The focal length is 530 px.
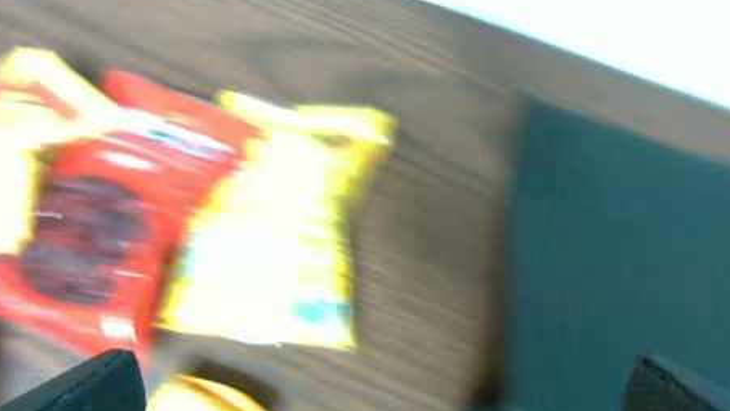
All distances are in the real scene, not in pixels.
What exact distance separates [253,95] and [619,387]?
302mm

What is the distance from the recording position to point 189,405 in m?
0.293

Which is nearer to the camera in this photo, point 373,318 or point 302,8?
point 373,318

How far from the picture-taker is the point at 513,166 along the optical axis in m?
0.393

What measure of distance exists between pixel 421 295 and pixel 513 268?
65mm

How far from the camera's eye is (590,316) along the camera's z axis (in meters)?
0.315

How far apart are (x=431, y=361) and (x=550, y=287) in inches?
3.54

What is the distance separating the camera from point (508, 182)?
38.8cm

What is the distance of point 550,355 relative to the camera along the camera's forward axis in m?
0.285

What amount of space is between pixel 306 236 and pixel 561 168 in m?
0.208

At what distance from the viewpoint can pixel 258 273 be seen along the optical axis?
0.312m

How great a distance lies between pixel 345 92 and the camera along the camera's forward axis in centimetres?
39.5

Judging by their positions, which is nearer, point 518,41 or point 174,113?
point 174,113

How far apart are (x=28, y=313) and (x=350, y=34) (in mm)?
288

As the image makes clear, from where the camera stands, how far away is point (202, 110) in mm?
358

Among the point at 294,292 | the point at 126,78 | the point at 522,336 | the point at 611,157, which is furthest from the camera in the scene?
the point at 611,157

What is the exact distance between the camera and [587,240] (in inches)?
14.35

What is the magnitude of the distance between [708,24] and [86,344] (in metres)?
0.477

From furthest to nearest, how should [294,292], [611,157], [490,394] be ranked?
[611,157]
[490,394]
[294,292]

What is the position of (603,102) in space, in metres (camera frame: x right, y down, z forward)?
(0.197, -0.085, 0.423)

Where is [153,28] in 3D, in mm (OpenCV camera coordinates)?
(-158, -133, 392)

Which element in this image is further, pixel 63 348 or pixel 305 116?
pixel 305 116

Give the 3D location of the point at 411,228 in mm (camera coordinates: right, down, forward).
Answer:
(33, 16, 368)
